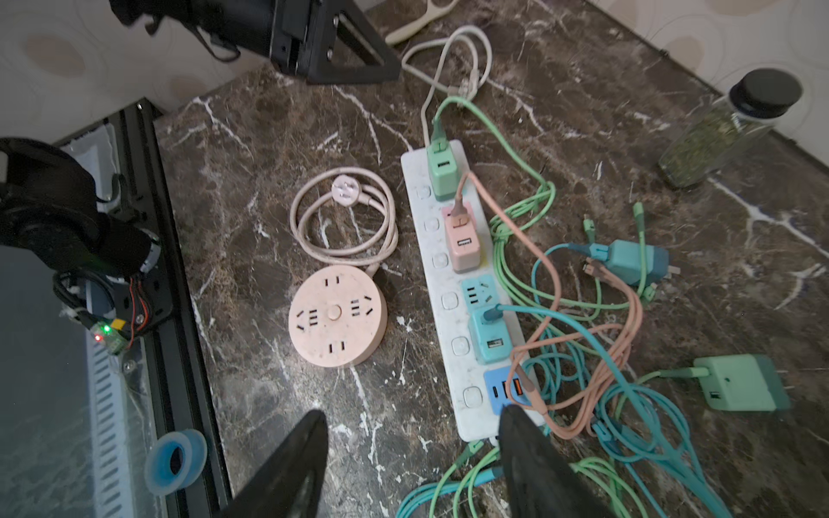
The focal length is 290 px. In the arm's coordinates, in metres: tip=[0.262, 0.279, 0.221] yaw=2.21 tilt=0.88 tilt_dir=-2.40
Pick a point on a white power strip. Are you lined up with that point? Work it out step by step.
White power strip: pixel (448, 322)
Spot straight below the gripper: (436, 401)
Error right in the picture ≈ 0.015 m
Error up in the picture ≈ 0.066 m
Picture right, in the arm's axes = (cos(yaw), sin(yaw)) = (cos(2.21), sin(2.21)) = (-0.597, 0.803)
Picture up, in the arm's axes = (-sin(yaw), cos(yaw)) = (-0.803, -0.597)
Move = error right * picture right + error up * picture up = 0.015 * (-0.597, 0.803) + 0.066 * (-0.803, -0.597) = (-0.062, -0.027) m
Target = tip + move = (0.262, 0.279) + (-0.062, -0.027) = (0.200, 0.252) m
Distance to move = sqrt((-0.062)^2 + (-0.027)^2) = 0.068 m
Lined up (within 0.02 m)? 0.068 >= 0.02, so no
